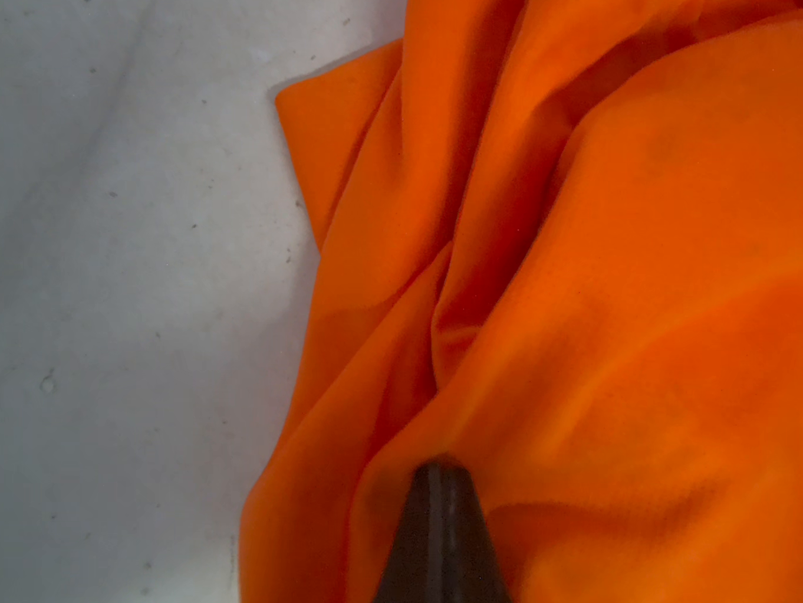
1. how much do we translate the arm in the plane at right angles to the fingers to target the cloth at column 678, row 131
Use inches.
right: 1.8; up: 2.9
2. Range to the cloth (inches)? Just the number.
3.1
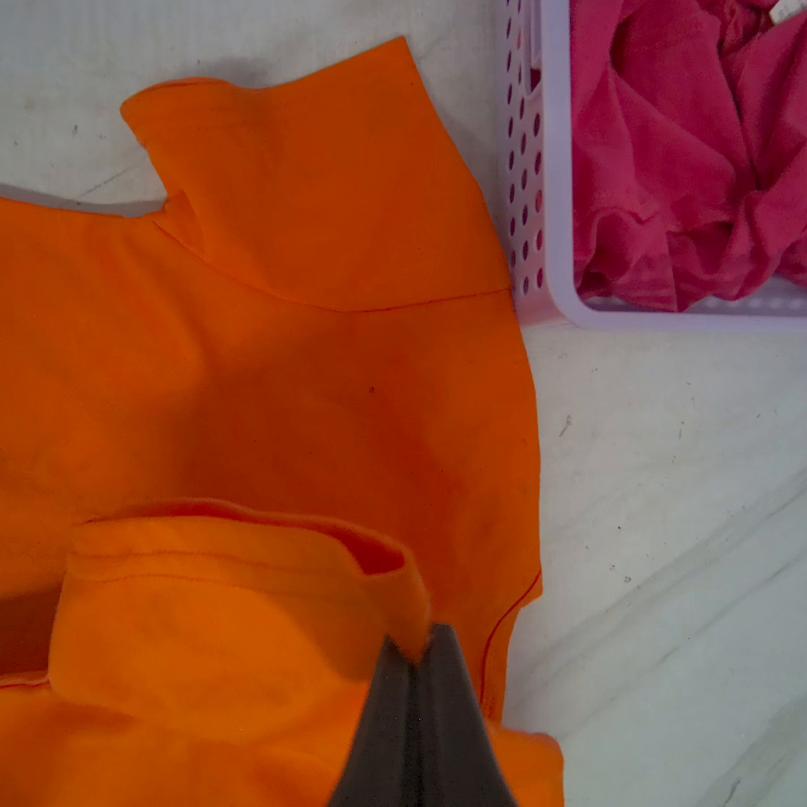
3. Range to the orange cloth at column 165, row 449 (inches)? Just the number.
8.1
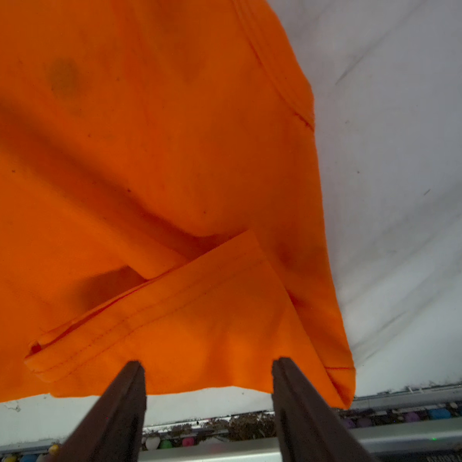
4. Range to the orange cloth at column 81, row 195 (inches)? Just the number.
6.0
